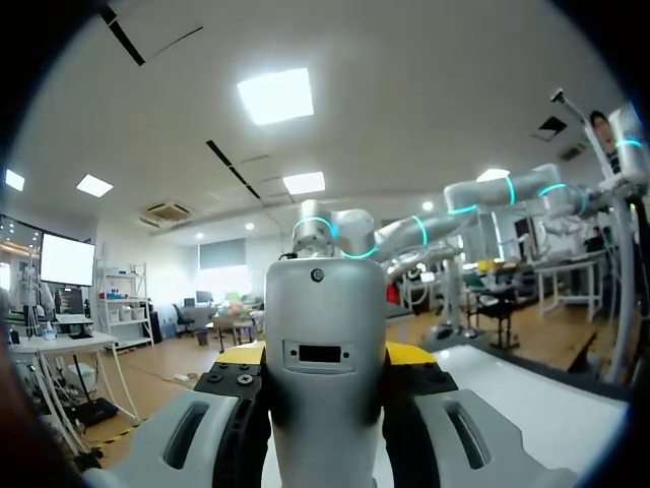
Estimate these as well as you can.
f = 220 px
Please tell me the depth of the spot at (x=243, y=81) as seen from the camera. I need it in m. Round it.
1.2m
Distance, the spot at (x=257, y=157) to the spot at (x=497, y=215), in m? Round it.
5.5m
How far into the scene is the spot at (x=433, y=185), counting from the camera, in m? Round it.
3.8m
Distance, the spot at (x=243, y=81) to the spot at (x=433, y=185), in m? Round it.
3.8m
Quick one: the spot at (x=215, y=344) or the spot at (x=497, y=215), which is farther out from the camera?
the spot at (x=497, y=215)
Tell me: the spot at (x=257, y=157) or the spot at (x=153, y=293), which is nearer the camera?
the spot at (x=257, y=157)
